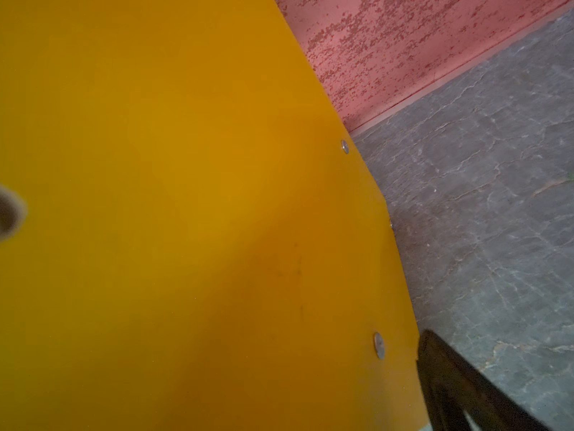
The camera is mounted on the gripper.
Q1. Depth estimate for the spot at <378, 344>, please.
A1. 4.6 inches.

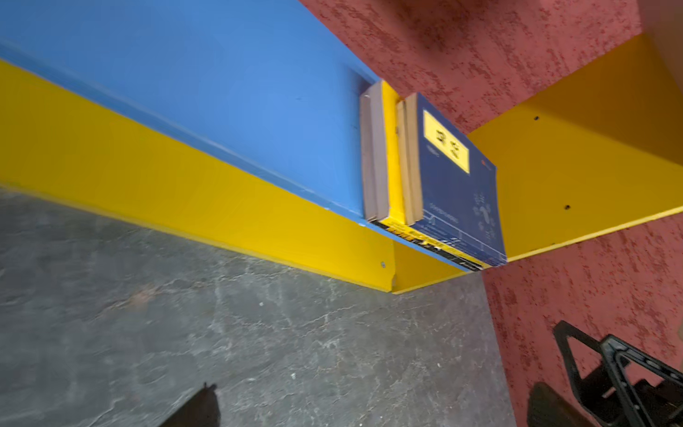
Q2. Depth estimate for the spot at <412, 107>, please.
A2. 12.0 inches.

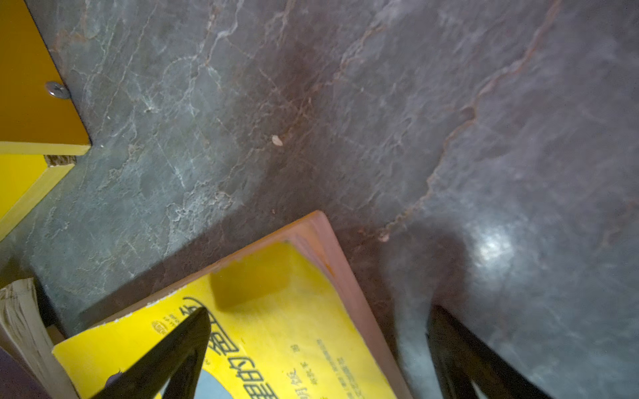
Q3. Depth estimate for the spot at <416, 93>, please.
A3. 3.5 inches.

